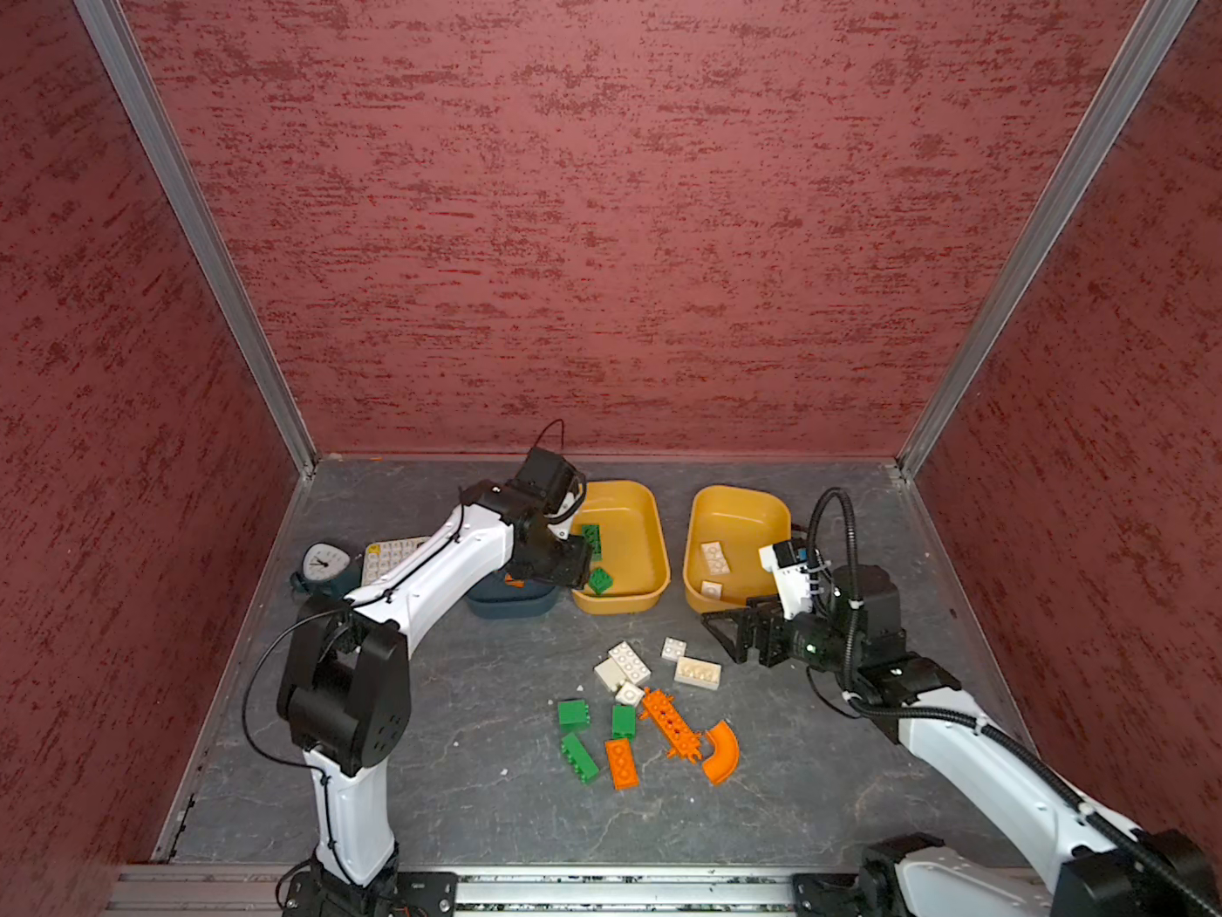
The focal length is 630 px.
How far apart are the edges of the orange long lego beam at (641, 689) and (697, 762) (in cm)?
12.2
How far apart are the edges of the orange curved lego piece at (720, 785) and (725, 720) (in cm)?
8.7
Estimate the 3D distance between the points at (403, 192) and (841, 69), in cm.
58.6
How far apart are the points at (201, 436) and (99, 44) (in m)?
0.48
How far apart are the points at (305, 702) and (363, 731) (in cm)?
5.7
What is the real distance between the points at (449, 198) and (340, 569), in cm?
58.5
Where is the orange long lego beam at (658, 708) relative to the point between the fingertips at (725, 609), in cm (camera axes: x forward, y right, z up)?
6.1, -8.1, -15.0
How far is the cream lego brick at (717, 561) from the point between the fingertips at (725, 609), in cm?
24.2
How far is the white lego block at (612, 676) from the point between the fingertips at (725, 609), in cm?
21.1
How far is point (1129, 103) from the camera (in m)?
0.79
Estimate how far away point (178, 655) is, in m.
0.88
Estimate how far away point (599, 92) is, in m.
0.79
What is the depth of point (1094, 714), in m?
0.83
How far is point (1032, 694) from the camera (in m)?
0.95
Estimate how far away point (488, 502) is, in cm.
65.9
